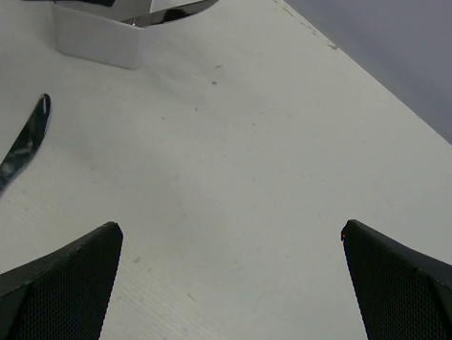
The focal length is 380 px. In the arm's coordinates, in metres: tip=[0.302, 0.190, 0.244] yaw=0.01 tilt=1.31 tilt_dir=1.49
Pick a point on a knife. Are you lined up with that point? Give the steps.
Knife: at (28, 143)
Going straight down, the gripper lands at: (153, 290)
Offset right in the image: about -0.133 m
Offset up in the image: about 0.131 m
Image right, in the arm's axes = (cos(yaw), sin(yaw)) = (cos(0.01), sin(0.01)) = (1.000, 0.010)
Image up, in the arm's axes = (-sin(yaw), cos(yaw)) = (-0.010, 1.000)
Move = offset right * image right + offset up * image up = -0.133 * (1.000, 0.010) + 0.131 * (-0.010, 1.000) = (-0.134, 0.130) m
Goal = tip + move = (0.302, 0.190) + (-0.134, 0.130) = (0.168, 0.320) m
Length of the move = sqrt((-0.134)^2 + 0.130^2) = 0.187 m
Lined up (within 0.02 m)? 0.187 >= 0.02, so no
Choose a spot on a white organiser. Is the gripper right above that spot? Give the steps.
White organiser: at (91, 33)
Going straight down, the gripper lands at: (153, 290)
Offset right in the image: about -0.091 m
Offset up in the image: about 0.241 m
Image right, in the arm's axes = (cos(yaw), sin(yaw)) = (cos(0.01), sin(0.01)) = (1.000, 0.010)
Image up, in the arm's axes = (-sin(yaw), cos(yaw)) = (-0.010, 1.000)
Move = offset right * image right + offset up * image up = -0.091 * (1.000, 0.010) + 0.241 * (-0.010, 1.000) = (-0.093, 0.240) m
Goal = tip + move = (0.302, 0.190) + (-0.093, 0.240) = (0.209, 0.430) m
Length of the move = sqrt((-0.093)^2 + 0.240^2) = 0.257 m
Lined up (within 0.02 m)? 0.257 >= 0.02, so no
